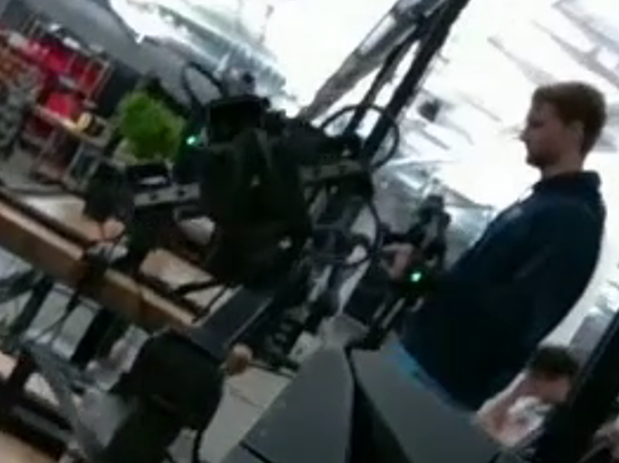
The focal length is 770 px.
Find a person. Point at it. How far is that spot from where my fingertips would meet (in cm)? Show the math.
Where the fingertips would meet: at (362, 391), depth ≈ 11.0 cm
Person: at (520, 272), depth ≈ 235.1 cm
Ahead = object depth - fingertip depth = 235.1 - 11.0 = 224.1 cm
Right of the fingertips ≈ 69.4 cm
Down from the fingertips ≈ 2.6 cm
Total distance = √(ahead² + right² + down²) = √(224.1² + 69.4² + 2.6²) = 234.6 cm
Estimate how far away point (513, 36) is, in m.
4.659
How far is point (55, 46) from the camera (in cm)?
501.2
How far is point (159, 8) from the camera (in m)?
5.192
